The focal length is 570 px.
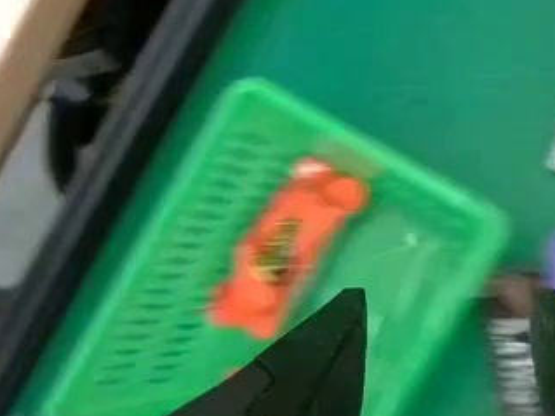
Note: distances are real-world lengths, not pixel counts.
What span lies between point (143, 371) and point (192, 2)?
0.571 ft

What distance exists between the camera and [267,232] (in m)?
0.234

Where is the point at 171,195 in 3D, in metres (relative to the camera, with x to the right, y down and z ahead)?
(-0.038, -0.004, 0.218)

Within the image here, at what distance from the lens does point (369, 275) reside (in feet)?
0.763

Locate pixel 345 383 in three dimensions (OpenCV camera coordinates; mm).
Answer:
(10, 25, 81)

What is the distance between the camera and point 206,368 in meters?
0.259

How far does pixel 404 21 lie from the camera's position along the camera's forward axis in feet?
0.814

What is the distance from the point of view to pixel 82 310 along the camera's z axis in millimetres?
304

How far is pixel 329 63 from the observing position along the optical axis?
0.262 metres

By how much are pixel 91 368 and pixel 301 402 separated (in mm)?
183

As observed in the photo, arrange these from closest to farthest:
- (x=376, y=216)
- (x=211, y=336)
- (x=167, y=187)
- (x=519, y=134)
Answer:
1. (x=519, y=134)
2. (x=376, y=216)
3. (x=211, y=336)
4. (x=167, y=187)

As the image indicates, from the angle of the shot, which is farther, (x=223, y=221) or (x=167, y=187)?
(x=167, y=187)

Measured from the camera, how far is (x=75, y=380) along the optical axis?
0.733ft

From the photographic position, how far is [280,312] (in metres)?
0.228

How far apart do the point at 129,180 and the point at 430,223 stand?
0.516 feet

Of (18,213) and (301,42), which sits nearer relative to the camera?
(301,42)

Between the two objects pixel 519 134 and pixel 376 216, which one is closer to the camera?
pixel 519 134

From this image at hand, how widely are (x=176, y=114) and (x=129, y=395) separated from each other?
0.136 meters

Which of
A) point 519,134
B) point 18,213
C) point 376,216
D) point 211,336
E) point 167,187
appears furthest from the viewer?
point 18,213

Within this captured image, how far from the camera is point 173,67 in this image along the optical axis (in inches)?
11.31

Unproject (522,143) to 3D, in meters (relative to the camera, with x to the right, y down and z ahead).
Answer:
(0.098, -0.026, 0.213)

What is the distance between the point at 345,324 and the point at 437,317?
8.5 centimetres

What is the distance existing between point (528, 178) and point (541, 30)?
2.47 inches
